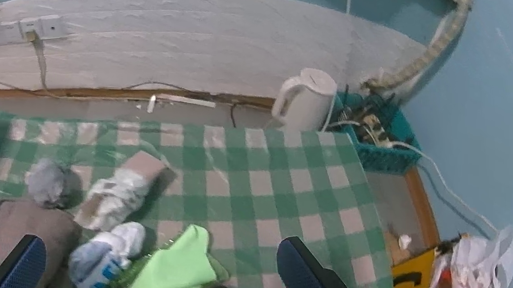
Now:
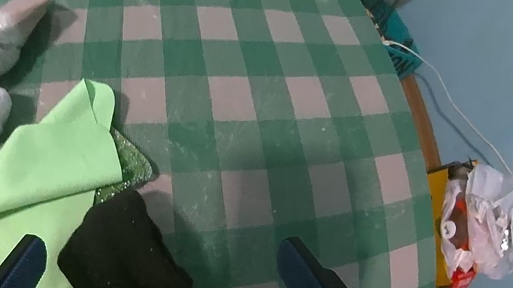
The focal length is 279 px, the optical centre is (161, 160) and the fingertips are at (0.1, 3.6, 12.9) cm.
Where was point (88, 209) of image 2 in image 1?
out of view
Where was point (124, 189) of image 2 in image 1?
[216, 284]
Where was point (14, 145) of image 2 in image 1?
[158, 260]
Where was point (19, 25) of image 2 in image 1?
[148, 184]
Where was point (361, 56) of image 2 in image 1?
[349, 194]
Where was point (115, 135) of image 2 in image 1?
[208, 256]
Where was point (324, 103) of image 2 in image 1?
[322, 231]
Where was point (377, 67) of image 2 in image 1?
[359, 200]
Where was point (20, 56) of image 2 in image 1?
[144, 201]
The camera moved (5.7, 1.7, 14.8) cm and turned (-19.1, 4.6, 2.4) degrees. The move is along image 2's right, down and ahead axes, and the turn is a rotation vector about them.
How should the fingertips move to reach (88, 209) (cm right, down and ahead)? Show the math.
Match in image 1: out of view, so can't triangulate
Depth ≈ 14.4 cm
Right of the camera ≈ -3.9 cm
Down from the camera ≈ 2.6 cm
From the fingertips = (right, down, depth) - fingertips = (-3.9, 2.6, 14.4) - (0.1, 3.6, 12.9) = (-4.0, -1.0, 1.5) cm
Would closing now pinch that exact spot? no
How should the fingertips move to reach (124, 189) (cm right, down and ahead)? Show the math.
Match in image 1: (216, 284)
Lens distortion: too large to triangulate
Depth ≈ 14.8 cm
Right of the camera = (x - centre x) * depth / focal length = (124 - 161) * 14.8 / 279 = -2.0 cm
Down from the camera = (y - centre y) * depth / focal length = (189 - 160) * 14.8 / 279 = 1.5 cm
From the fingertips = (right, down, depth) - fingertips = (-2.0, 1.5, 14.8) - (0.1, 3.6, 12.9) = (-2.1, -2.1, 1.9) cm
Would closing now pinch that exact spot? no
